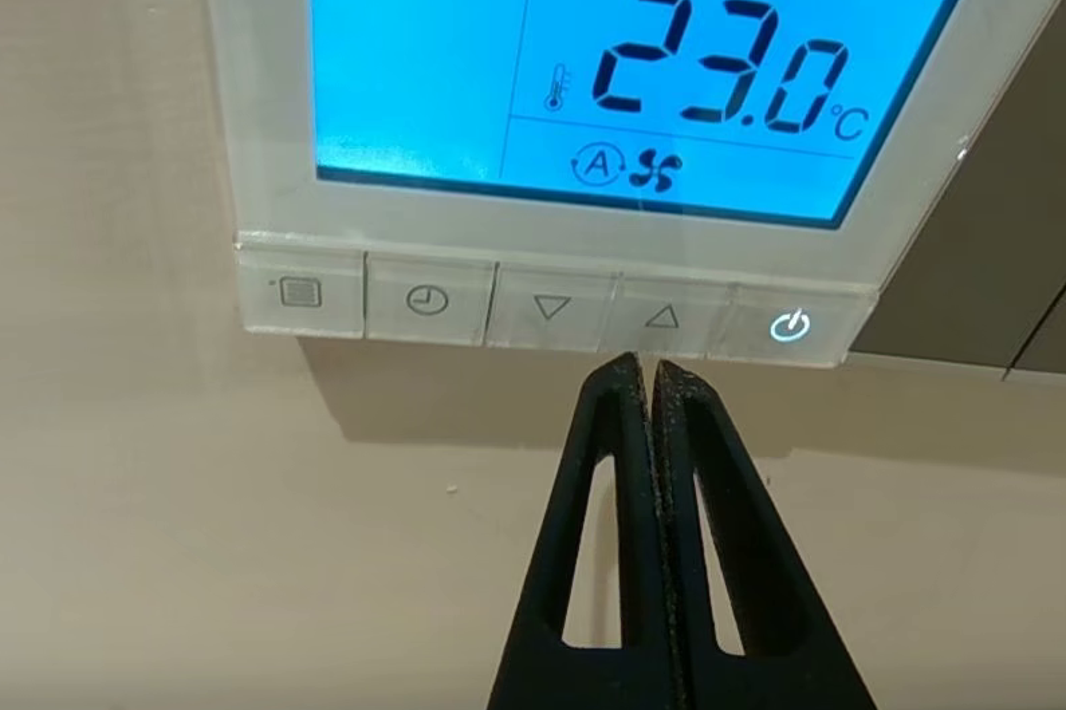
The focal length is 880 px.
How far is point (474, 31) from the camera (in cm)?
8.9
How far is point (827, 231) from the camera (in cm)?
11.3
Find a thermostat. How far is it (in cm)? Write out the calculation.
Location: (282, 208)
Endpoints: (228, 144), (971, 144)
Size in the image = 971 - 228 = 743 px
True size: about 8.6 cm
Depth = focal length * true size / size in the image = 880 * 8.6 / 743 = 10.2 cm
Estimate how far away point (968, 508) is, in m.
0.201
